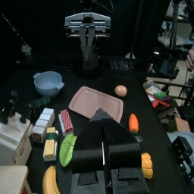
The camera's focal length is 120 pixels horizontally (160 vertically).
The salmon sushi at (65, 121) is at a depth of 402 mm.
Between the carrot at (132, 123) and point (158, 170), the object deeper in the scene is the carrot at (132, 123).
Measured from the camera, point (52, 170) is 307 mm away.
